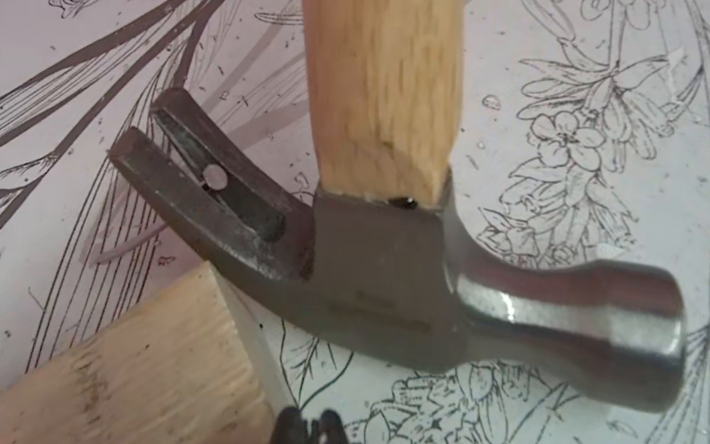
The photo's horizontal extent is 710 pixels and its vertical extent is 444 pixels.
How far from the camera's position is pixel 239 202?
15.2 cm

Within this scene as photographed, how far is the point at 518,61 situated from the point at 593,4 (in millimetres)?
38

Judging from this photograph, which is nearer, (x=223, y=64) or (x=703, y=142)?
(x=703, y=142)

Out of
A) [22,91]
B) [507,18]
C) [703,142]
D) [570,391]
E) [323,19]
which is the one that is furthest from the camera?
[22,91]

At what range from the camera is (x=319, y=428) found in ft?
0.32

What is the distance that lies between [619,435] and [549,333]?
43 millimetres

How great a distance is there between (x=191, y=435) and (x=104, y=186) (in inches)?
4.76

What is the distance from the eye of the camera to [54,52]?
23.7 cm

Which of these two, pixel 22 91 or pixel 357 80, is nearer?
pixel 357 80

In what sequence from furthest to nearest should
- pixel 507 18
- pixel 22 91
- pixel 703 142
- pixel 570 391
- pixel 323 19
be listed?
pixel 22 91 > pixel 507 18 > pixel 703 142 > pixel 570 391 > pixel 323 19

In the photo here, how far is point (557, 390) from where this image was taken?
15.6cm

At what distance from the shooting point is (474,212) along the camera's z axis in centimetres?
17.8

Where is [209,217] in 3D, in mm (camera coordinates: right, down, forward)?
(-40, -2, 146)

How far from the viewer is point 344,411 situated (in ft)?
0.53

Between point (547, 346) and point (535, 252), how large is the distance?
0.157ft

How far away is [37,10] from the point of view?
9.91 inches

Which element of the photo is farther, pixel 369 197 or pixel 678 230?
pixel 678 230

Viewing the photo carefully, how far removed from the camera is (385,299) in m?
0.13

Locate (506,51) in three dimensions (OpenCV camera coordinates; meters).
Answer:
(0.056, -0.060, 0.201)

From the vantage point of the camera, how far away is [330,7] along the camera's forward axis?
0.09m

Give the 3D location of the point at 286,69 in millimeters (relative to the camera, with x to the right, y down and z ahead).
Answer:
(-28, -59, 213)

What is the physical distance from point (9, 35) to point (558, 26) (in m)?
0.25

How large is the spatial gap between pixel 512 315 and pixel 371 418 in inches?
2.13
